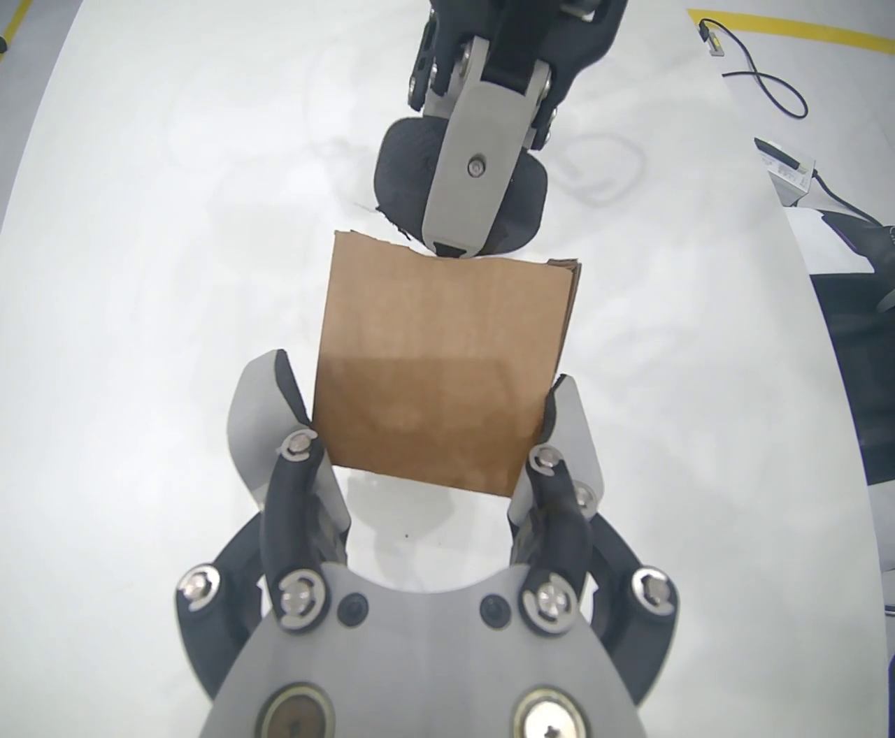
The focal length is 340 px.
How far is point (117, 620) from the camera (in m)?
0.17
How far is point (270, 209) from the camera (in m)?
0.23
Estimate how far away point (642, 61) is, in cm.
25.5
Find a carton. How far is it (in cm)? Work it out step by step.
Location: (449, 328)
Edge pixels: (320, 347), (552, 380)
Span in the image = sqrt((552 - 320)^2 + (380 - 347)^2) = 234 px
True span: about 7.7 cm
Distance = focal length * true span / span in the image = 340 * 7.7 / 234 = 11.2 cm
